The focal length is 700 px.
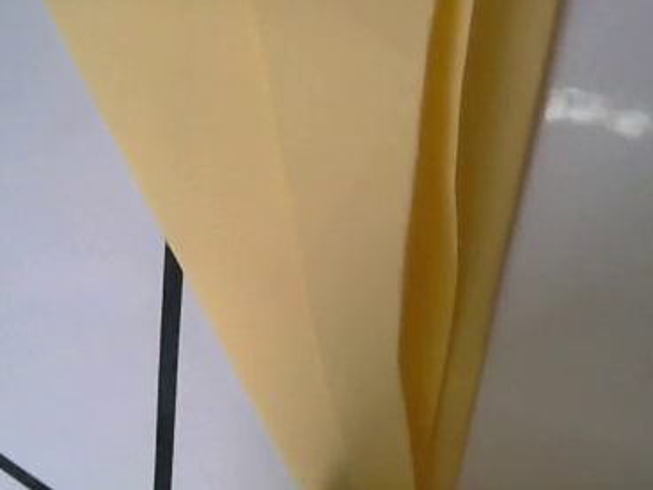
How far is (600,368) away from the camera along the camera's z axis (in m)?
0.070

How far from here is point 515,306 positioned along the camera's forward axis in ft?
0.242

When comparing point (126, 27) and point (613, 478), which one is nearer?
point (613, 478)

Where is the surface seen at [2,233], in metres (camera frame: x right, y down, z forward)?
(-0.058, -0.002, 0.124)

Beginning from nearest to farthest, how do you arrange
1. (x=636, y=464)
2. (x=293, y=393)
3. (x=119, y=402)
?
(x=636, y=464) → (x=293, y=393) → (x=119, y=402)

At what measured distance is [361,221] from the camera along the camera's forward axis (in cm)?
8.1

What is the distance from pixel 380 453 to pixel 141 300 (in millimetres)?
45

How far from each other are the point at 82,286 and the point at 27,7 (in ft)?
0.145

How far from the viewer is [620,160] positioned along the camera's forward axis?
6.6cm

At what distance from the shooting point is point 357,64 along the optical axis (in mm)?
78

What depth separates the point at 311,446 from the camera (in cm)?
9.1

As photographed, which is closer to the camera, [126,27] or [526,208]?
[526,208]

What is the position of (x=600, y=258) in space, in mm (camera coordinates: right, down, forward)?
(26, 1, 68)

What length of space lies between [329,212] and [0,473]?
10.2 centimetres

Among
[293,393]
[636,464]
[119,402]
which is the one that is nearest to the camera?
[636,464]

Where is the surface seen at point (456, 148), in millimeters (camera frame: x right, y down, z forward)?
(13, -10, 73)

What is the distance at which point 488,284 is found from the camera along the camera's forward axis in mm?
75

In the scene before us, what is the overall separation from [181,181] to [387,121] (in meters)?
0.034

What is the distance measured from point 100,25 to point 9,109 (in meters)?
0.028

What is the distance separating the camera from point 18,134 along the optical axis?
11.7 centimetres

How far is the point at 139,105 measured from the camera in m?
0.099

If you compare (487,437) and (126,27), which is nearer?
(487,437)

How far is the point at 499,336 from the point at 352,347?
0.018 meters
